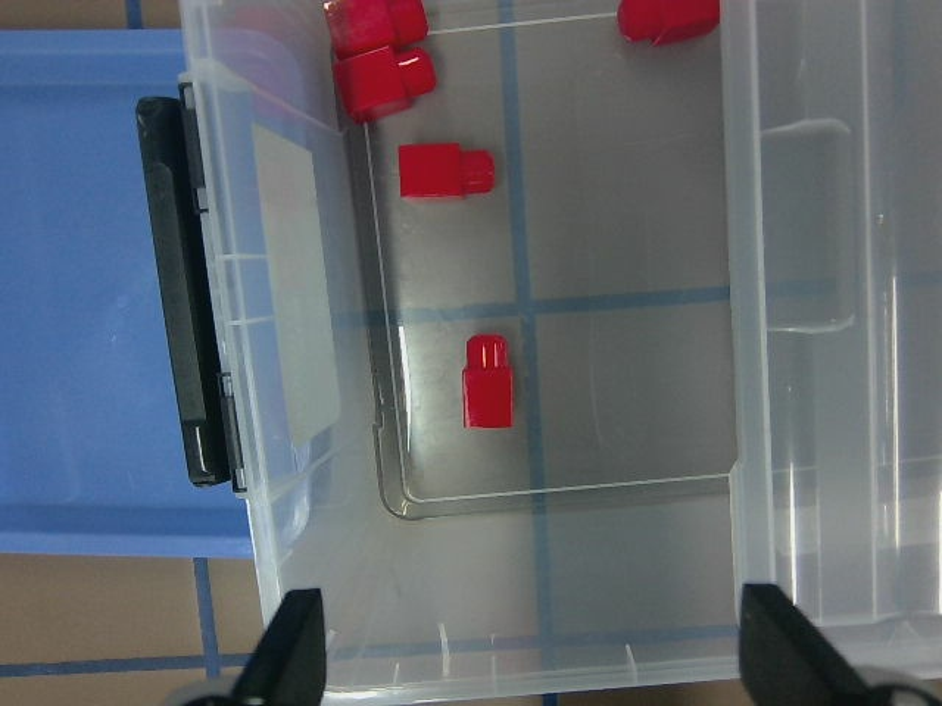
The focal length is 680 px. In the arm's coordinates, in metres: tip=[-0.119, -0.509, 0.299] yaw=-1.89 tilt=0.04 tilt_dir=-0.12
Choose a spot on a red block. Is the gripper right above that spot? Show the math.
Red block: pixel (489, 375)
Going straight down, the gripper lands at: (502, 416)
Gap right in the image: about -0.008 m
Gap up in the image: about 0.026 m
Image right, in the arm's axes = (cos(yaw), sin(yaw)) = (cos(-1.89), sin(-1.89)) = (-0.314, -0.949)
Image up, in the arm's axes = (-sin(yaw), cos(yaw)) = (0.949, -0.314)
Move = gap right * image right + gap up * image up = -0.008 * (-0.314, -0.949) + 0.026 * (0.949, -0.314) = (0.027, -0.001) m
Target = tip + move = (-0.119, -0.509) + (0.027, -0.001) = (-0.092, -0.510) m
Distance to move = sqrt(0.027^2 + (-0.001)^2) = 0.027 m
Lined up (within 0.02 m)? 0.027 >= 0.02, so no
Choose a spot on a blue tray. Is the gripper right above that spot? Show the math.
Blue tray: pixel (93, 469)
Going straight down, the gripper lands at: (502, 416)
Gap right in the image: about -0.284 m
Gap up in the image: about -0.040 m
Image right, in the arm's axes = (cos(yaw), sin(yaw)) = (cos(-1.89), sin(-1.89)) = (-0.314, -0.949)
Image up, in the arm's axes = (-sin(yaw), cos(yaw)) = (0.949, -0.314)
Move = gap right * image right + gap up * image up = -0.284 * (-0.314, -0.949) + (-0.040) * (0.949, -0.314) = (0.051, 0.282) m
Target = tip + move = (-0.119, -0.509) + (0.051, 0.282) = (-0.068, -0.227) m
Distance to move = sqrt(0.051^2 + 0.282^2) = 0.287 m
Lined up (within 0.02 m)? 0.287 >= 0.02, so no
